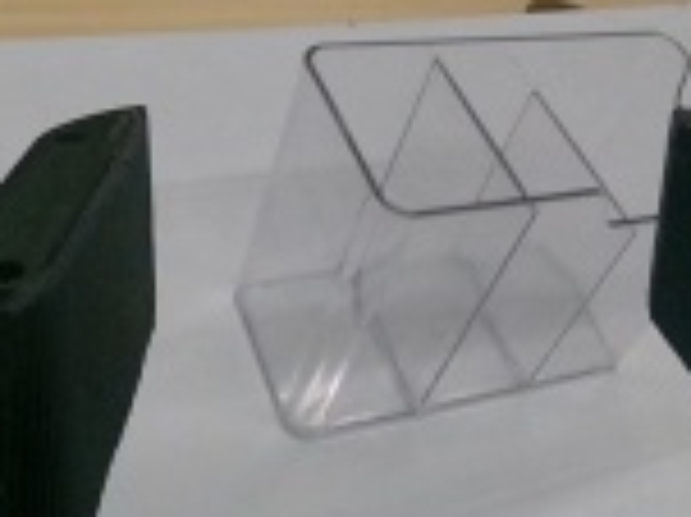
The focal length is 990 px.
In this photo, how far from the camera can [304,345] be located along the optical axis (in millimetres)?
316

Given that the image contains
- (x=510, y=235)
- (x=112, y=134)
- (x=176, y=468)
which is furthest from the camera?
(x=176, y=468)

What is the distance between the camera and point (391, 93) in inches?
10.83

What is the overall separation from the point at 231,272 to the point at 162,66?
0.105 meters

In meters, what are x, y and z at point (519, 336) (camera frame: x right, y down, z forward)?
(0.052, 0.023, 0.300)

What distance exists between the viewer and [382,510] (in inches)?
11.34

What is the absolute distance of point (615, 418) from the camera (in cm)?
33.3

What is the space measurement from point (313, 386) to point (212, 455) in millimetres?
40

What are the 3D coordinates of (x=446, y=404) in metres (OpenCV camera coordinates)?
(0.031, 0.045, 0.315)

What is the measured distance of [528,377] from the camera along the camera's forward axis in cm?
32.0

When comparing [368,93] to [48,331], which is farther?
[368,93]

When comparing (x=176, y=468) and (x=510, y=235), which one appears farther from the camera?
(x=176, y=468)

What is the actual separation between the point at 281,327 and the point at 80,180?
0.234m

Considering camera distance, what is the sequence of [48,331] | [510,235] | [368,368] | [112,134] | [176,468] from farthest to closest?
[368,368] > [176,468] > [510,235] > [112,134] > [48,331]

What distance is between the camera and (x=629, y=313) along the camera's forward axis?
31.3 cm

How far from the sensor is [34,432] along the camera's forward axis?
7.4cm

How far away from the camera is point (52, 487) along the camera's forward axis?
0.249ft

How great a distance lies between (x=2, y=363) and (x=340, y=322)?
0.230 metres

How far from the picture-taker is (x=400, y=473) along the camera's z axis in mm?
297

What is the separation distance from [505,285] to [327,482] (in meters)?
0.076

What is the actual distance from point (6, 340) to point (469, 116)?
21.5 cm

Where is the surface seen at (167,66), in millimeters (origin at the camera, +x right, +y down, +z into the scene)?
(-71, -76, 387)
